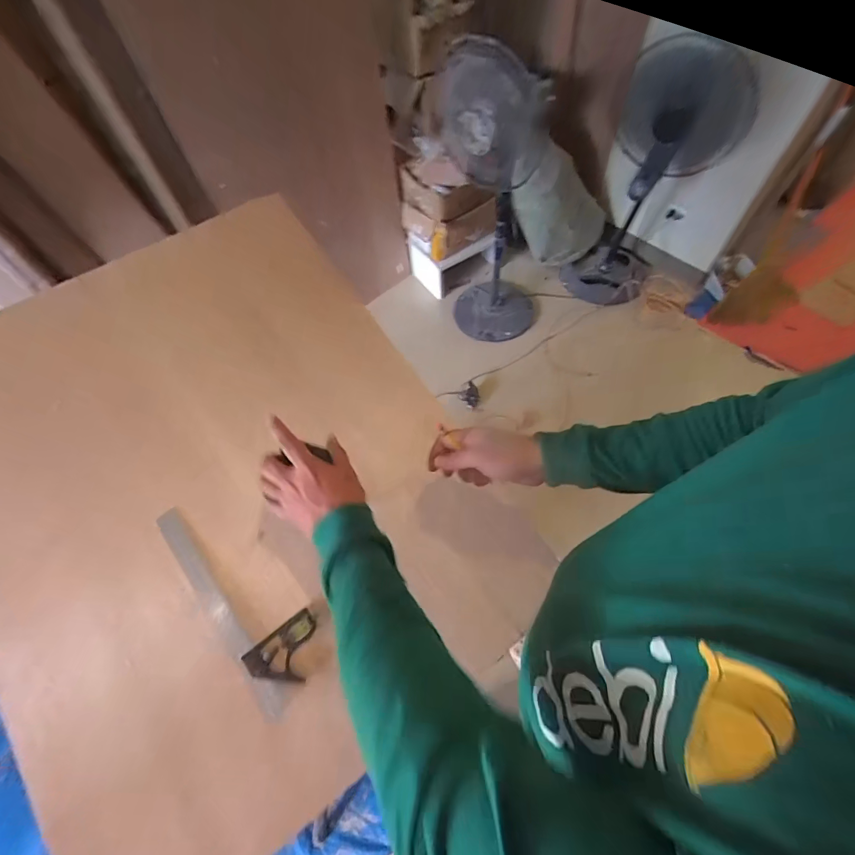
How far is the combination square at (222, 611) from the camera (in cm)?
54.0
